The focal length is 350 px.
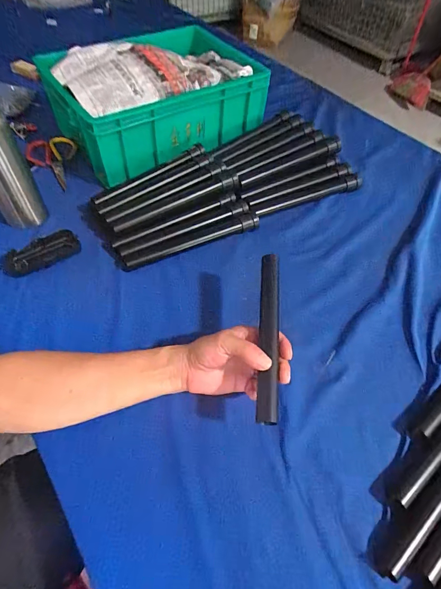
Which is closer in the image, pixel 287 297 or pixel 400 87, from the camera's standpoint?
pixel 287 297

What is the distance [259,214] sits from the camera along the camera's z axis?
2.100ft

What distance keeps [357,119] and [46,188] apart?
2.446 feet

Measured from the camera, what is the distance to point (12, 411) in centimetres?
37.8

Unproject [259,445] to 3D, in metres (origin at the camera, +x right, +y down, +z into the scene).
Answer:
(0.047, 0.183, 0.420)

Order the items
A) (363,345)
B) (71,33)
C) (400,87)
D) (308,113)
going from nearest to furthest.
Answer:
1. (363,345)
2. (308,113)
3. (71,33)
4. (400,87)

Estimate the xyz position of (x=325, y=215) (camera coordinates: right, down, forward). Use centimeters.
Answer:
(20.0, -15.0, 65.8)

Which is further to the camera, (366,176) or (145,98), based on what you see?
(366,176)

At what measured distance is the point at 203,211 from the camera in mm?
621

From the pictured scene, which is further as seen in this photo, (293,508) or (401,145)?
(401,145)

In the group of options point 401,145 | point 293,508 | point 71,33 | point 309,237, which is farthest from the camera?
point 71,33

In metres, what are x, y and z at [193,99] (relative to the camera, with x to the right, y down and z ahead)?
(-0.051, -0.364, 0.647)

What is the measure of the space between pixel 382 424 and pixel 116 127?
606mm

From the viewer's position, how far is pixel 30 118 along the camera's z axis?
812 mm

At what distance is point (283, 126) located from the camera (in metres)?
0.744

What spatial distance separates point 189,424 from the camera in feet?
1.404

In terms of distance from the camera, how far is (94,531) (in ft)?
1.223

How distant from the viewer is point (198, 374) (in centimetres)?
42.7

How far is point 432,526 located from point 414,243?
441mm

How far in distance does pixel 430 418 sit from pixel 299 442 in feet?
0.556

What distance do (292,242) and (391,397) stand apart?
0.299 m

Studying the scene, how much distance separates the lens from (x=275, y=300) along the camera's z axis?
44.6 cm

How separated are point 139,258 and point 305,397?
13.28 inches
